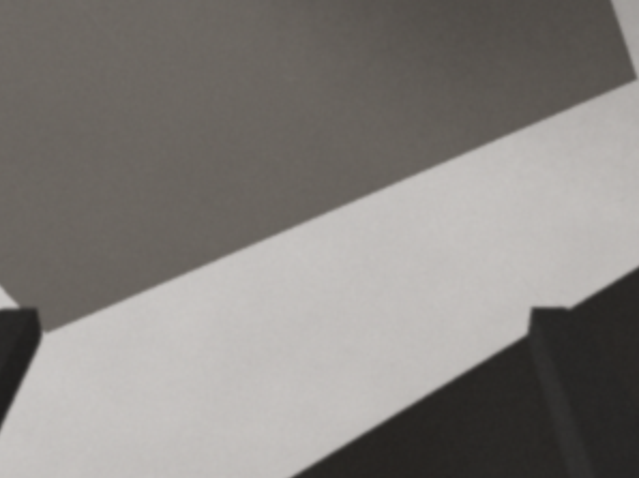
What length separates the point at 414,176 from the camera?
33.7 centimetres

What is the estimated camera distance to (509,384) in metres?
1.80

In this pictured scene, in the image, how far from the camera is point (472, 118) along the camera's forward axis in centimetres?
31.9

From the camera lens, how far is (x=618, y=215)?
35.1cm

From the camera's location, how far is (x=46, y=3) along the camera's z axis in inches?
11.33

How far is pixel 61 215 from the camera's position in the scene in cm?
34.8
